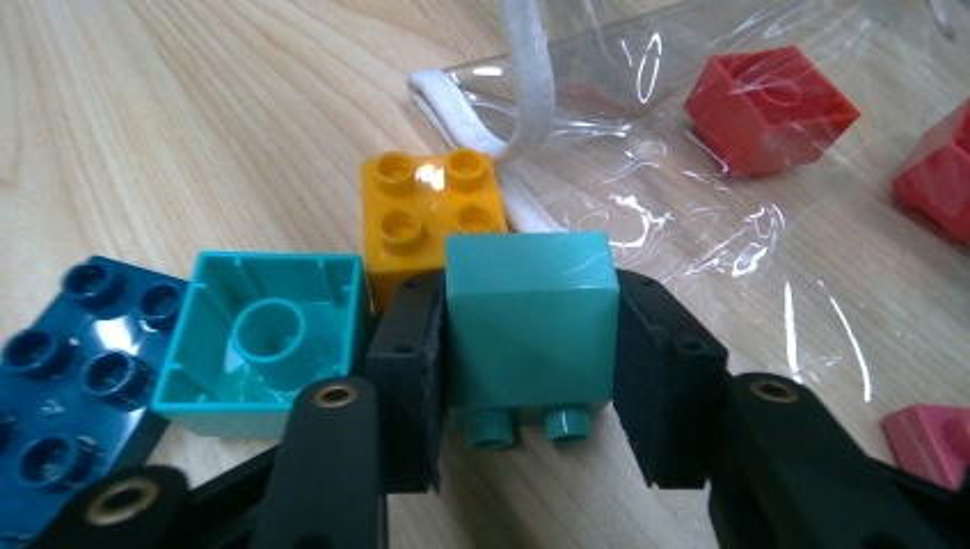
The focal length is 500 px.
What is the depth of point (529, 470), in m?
0.104
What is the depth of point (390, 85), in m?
0.160
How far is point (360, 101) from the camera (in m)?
0.155
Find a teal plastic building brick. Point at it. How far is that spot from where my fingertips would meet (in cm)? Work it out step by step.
Where the fingertips would meet: pixel (523, 304), depth ≈ 11.2 cm
Teal plastic building brick: pixel (271, 330), depth ≈ 9.8 cm
Forward = object depth - fingertip depth = 9.8 - 11.2 = -1.4 cm
Right of the fingertips ≈ -5.1 cm
Down from the fingertips ≈ 0.4 cm
Total distance = √(forward² + right² + down²) = √((-1.4)² + (-5.1)² + 0.4²) = 5.3 cm
